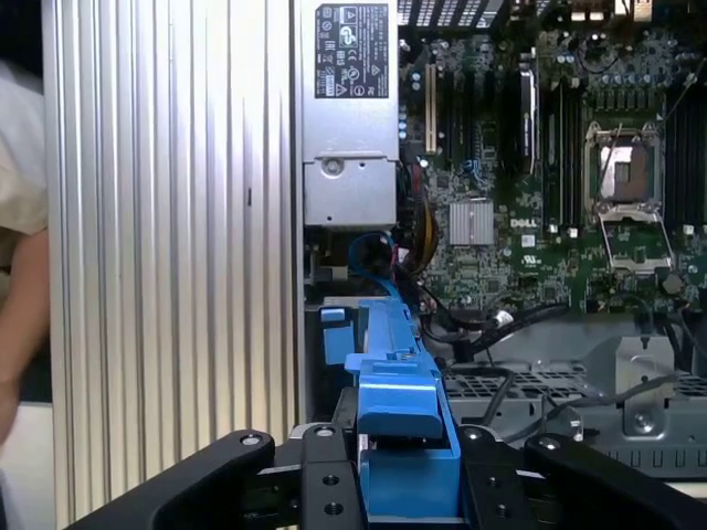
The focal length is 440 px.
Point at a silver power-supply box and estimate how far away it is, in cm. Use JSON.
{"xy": [349, 38], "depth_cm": 29.2}
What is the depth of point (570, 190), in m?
0.424
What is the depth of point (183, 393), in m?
0.468
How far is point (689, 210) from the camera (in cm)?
43.0
